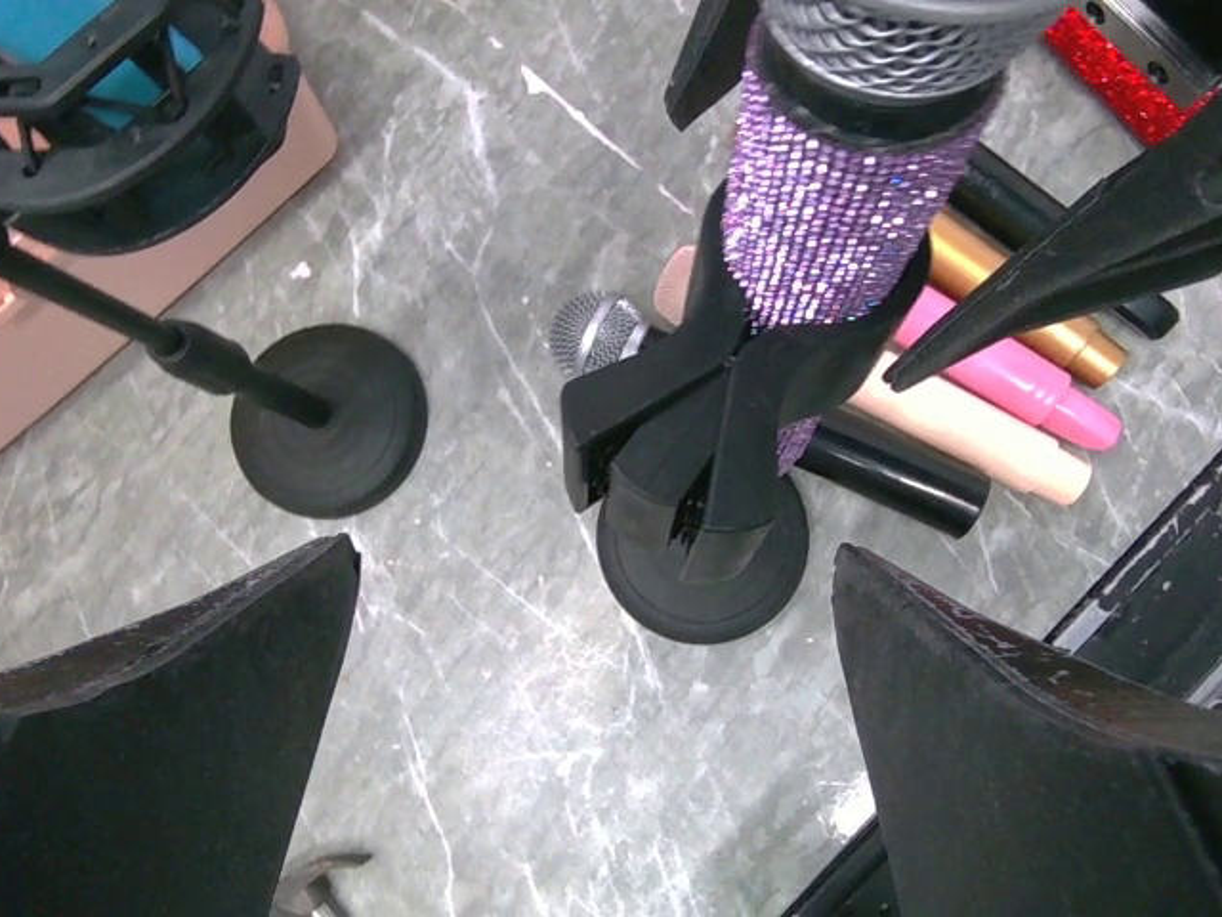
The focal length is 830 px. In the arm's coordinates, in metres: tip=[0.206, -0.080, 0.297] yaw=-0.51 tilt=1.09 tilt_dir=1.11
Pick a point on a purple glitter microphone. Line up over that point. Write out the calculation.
Purple glitter microphone: at (867, 77)
Going straight down, the gripper lands at: (666, 606)
Offset right in the picture ~ 0.044 m
Offset up in the picture ~ 0.066 m
Picture right, in the arm's axes = (cos(yaw), sin(yaw)) = (cos(-0.51), sin(-0.51)) = (0.873, -0.488)
Picture up, in the arm's axes = (-sin(yaw), cos(yaw)) = (0.488, 0.873)
Move = offset right * picture right + offset up * picture up = 0.044 * (0.873, -0.488) + 0.066 * (0.488, 0.873) = (0.071, 0.036) m
Goal = tip + move = (0.206, -0.080) + (0.071, 0.036) = (0.277, -0.044) m
Distance to move = sqrt(0.071**2 + 0.036**2) = 0.080 m
Lined up to begin with (within 0.02 m)? 0.080 >= 0.02, so no
